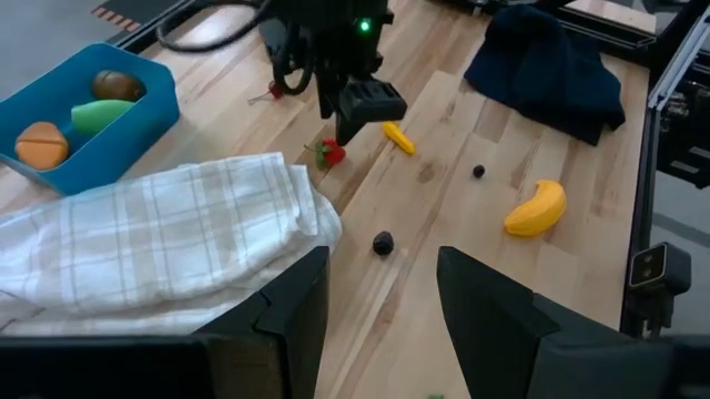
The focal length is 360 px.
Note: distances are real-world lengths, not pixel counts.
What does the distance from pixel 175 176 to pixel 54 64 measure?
1997mm

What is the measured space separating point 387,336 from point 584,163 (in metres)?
0.363

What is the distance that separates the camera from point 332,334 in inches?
13.80

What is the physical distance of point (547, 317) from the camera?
64 mm

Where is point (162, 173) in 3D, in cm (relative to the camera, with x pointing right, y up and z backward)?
(-21.5, 3.2, -39.5)

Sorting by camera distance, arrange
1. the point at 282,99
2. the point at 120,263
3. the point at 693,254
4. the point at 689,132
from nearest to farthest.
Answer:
1. the point at 120,263
2. the point at 282,99
3. the point at 689,132
4. the point at 693,254

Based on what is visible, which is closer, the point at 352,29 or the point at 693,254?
the point at 352,29

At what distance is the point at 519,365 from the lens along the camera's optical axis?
6.4 cm

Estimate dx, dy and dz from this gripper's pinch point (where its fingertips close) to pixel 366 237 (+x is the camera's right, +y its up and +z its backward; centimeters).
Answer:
(0.1, -2.1, -29.8)

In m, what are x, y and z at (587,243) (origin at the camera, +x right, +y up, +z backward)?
(0.273, -0.048, -0.423)

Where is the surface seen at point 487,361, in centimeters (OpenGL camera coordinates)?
(2.8, -3.4, -7.6)

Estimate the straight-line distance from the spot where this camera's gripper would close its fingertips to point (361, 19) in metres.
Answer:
0.270

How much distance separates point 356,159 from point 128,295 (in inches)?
11.37

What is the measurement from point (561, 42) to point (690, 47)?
21.3 cm

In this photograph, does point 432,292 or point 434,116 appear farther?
point 434,116

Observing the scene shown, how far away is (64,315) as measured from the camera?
0.319m

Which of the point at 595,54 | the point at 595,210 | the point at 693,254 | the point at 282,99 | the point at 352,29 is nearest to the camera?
the point at 352,29

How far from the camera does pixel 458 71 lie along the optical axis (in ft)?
1.885

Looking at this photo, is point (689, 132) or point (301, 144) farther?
point (689, 132)

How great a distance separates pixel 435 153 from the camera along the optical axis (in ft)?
1.576

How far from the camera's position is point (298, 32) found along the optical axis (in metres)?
0.298

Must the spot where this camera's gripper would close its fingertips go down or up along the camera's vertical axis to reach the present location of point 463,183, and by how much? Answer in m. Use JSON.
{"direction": "up", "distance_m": 0.043}

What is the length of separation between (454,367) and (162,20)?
0.647 meters

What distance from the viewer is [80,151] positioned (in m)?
0.361

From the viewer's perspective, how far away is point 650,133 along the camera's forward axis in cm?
52.9

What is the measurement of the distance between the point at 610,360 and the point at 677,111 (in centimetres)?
82.9

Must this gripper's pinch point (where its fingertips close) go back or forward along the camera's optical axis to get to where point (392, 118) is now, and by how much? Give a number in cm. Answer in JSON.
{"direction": "forward", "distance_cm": 21.5}
